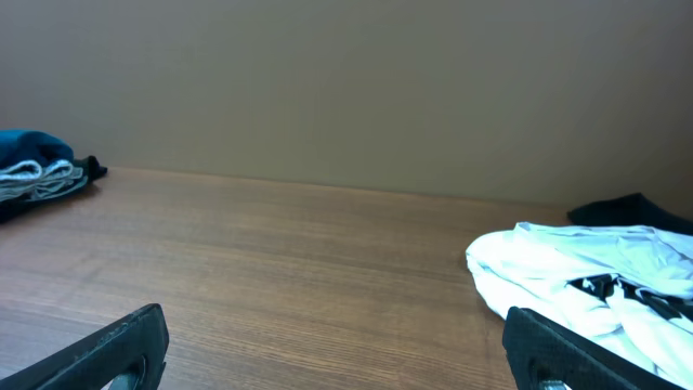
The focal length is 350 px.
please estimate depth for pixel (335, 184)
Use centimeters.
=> approx. 65.3cm
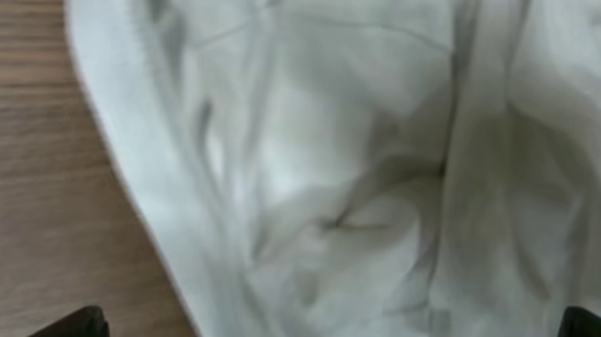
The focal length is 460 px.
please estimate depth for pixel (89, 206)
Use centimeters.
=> approx. 13.9cm
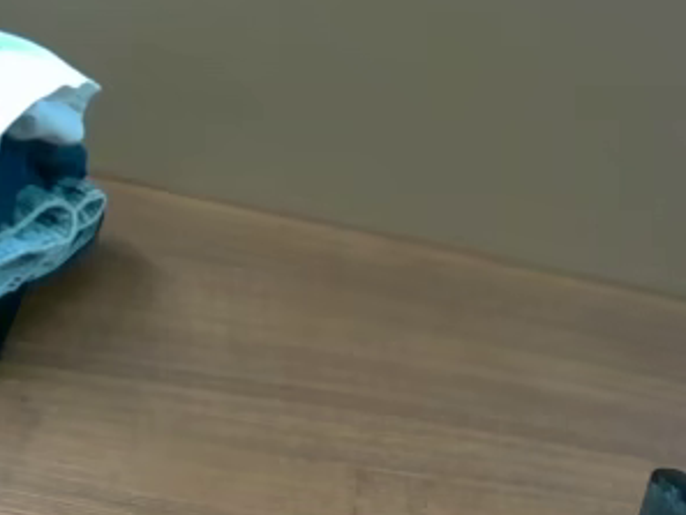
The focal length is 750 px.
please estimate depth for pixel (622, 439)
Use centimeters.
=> approx. 48.7cm
